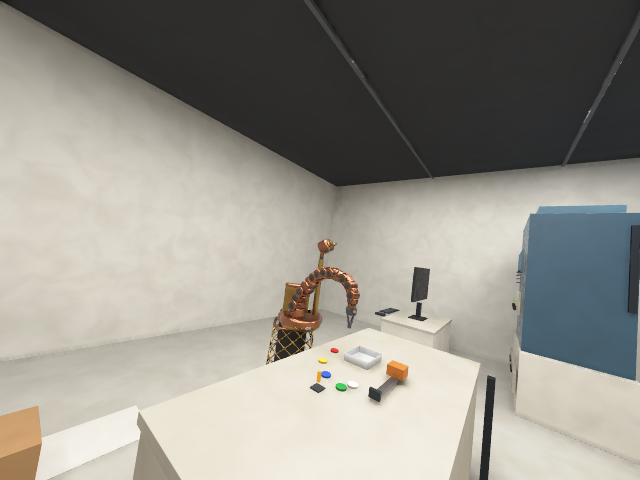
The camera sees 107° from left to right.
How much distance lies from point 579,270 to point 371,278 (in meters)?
3.69

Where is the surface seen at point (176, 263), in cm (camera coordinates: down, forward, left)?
(35.9, 362.4, 219.4)

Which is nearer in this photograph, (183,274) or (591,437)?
(591,437)

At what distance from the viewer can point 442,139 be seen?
369.3 centimetres

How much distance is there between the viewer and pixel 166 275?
138.83 inches

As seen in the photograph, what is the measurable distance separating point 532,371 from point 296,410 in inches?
115.39

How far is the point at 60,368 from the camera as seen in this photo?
241.2cm

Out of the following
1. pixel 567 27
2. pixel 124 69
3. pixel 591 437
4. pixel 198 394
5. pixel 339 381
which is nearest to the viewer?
pixel 198 394

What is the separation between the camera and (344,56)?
2.32 meters

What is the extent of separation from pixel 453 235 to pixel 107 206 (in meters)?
5.73

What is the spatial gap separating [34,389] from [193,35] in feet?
11.77

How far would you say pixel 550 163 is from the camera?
4006mm

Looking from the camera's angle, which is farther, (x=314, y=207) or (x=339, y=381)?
(x=314, y=207)

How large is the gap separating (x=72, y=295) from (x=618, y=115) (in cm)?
666.3

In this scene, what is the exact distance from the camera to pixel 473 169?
460.4 centimetres

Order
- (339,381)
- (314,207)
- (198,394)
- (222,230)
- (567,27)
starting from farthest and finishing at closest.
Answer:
(314,207) → (222,230) → (567,27) → (339,381) → (198,394)

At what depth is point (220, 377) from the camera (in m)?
2.62

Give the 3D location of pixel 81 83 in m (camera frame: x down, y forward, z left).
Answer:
(-1.798, 2.724, 2.740)

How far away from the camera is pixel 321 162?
17.100ft

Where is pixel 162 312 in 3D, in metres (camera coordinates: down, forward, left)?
(1.075, 3.514, 2.334)

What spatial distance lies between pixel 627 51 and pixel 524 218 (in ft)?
8.96

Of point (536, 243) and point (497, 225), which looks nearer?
point (536, 243)

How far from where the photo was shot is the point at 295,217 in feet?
18.35
